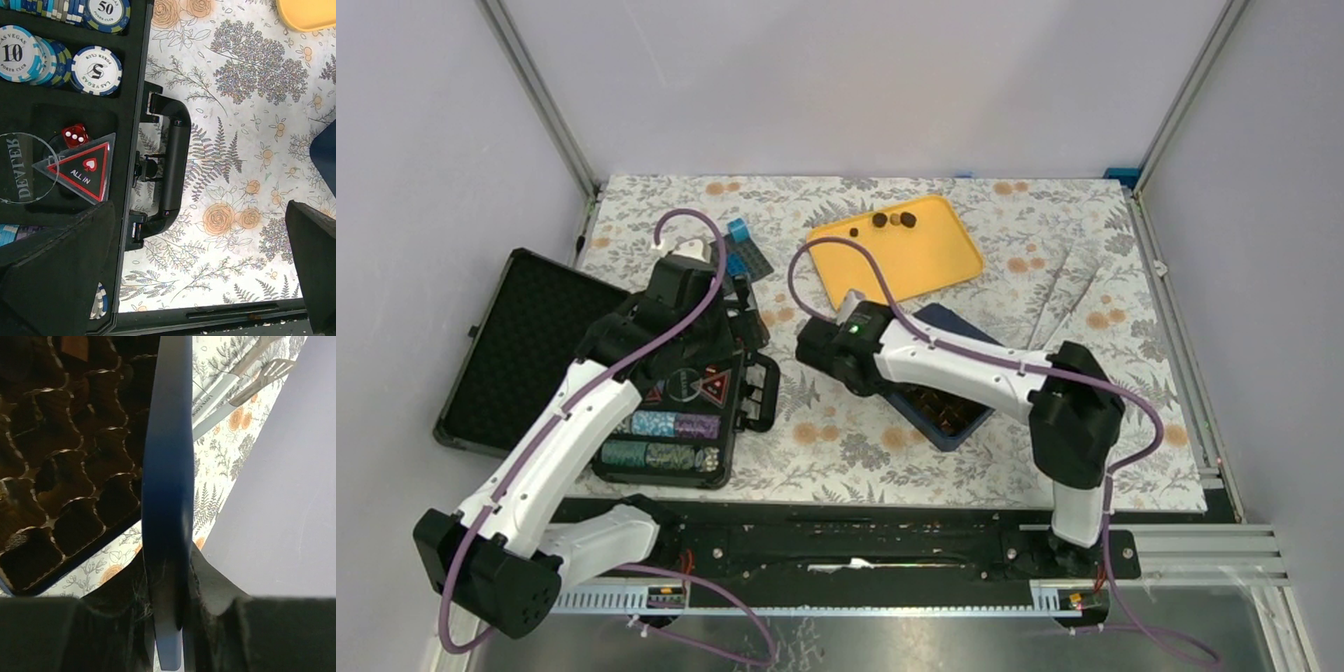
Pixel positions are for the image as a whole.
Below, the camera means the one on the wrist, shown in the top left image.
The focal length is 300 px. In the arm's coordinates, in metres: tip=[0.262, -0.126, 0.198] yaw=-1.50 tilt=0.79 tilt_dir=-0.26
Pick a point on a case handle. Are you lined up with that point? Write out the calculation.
Case handle: pixel (169, 168)
Going straight down, the gripper lands at: (154, 170)
Offset right in the image ≈ 0.018 m
Offset up in the image ≈ 0.000 m
Image right, in the arm's axes = (cos(yaw), sin(yaw)) = (cos(-1.50), sin(-1.50)) = (0.071, -0.997)
Image up, in the arm's axes = (-sin(yaw), cos(yaw)) = (0.997, 0.071)
Move = offset right · image right + offset up · image up = 0.018 · (0.071, -0.997) + 0.000 · (0.997, 0.071) = (0.001, -0.018) m
Target = tip + move = (0.262, -0.126) + (0.001, -0.018) = (0.263, -0.144) m
Distance to move = √(0.001² + (-0.018)²) = 0.018 m
Lined up (within 0.02 m)? 0.018 < 0.02, so yes
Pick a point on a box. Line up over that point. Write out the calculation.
Box: pixel (332, 150)
Going straight down, the gripper lands at: (154, 170)
Offset right in the image ≈ 0.199 m
Offset up in the image ≈ 0.017 m
Image right, in the arm's axes = (cos(yaw), sin(yaw)) = (cos(-1.50), sin(-1.50)) = (0.071, -0.997)
Image up, in the arm's axes = (-sin(yaw), cos(yaw)) = (0.997, 0.071)
Move = offset right · image right + offset up · image up = 0.199 · (0.071, -0.997) + 0.017 · (0.997, 0.071) = (0.031, -0.197) m
Target = tip + move = (0.262, -0.126) + (0.031, -0.197) = (0.293, -0.323) m
Distance to move = √(0.031² + (-0.197)²) = 0.199 m
Lined up before moving (within 0.02 m)? 0.199 ≥ 0.02, so no
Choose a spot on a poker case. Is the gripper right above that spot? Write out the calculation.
Poker case: pixel (12, 112)
Going straight down, the gripper lands at: (154, 170)
Offset right in the image ≈ -0.113 m
Offset up in the image ≈ 0.052 m
Image right, in the arm's axes = (cos(yaw), sin(yaw)) = (cos(-1.50), sin(-1.50)) = (0.071, -0.997)
Image up, in the arm's axes = (-sin(yaw), cos(yaw)) = (0.997, 0.071)
Move = offset right · image right + offset up · image up = -0.113 · (0.071, -0.997) + 0.052 · (0.997, 0.071) = (0.044, 0.116) m
Target = tip + move = (0.262, -0.126) + (0.044, 0.116) = (0.306, -0.010) m
Distance to move = √(0.044² + 0.116²) = 0.124 m
Lined up (within 0.02 m)? 0.124 ≥ 0.02, so no
